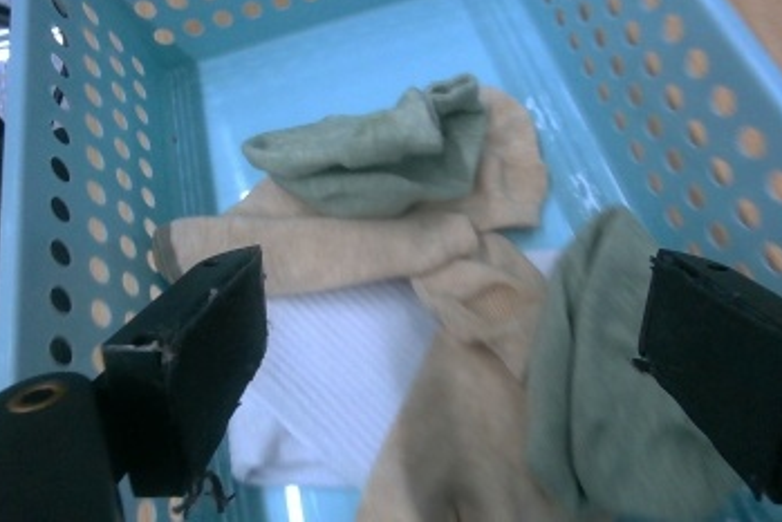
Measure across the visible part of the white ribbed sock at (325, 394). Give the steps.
Real size ≈ 7.1 cm
Edges: (298, 482), (359, 287)
Size in pixels = √((359 − 298)² + (482 − 287)²) = 204 px
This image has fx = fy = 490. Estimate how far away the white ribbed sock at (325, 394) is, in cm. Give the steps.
Distance = focal length × real size / size in pixels = 490 × 7.1 / 204 = 17.1 cm
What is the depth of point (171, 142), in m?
0.233
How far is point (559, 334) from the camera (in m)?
0.133
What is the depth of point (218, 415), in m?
0.077
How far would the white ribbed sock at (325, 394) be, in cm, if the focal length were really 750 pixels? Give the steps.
Distance = focal length × real size / size in pixels = 750 × 7.1 / 204 = 26.1 cm
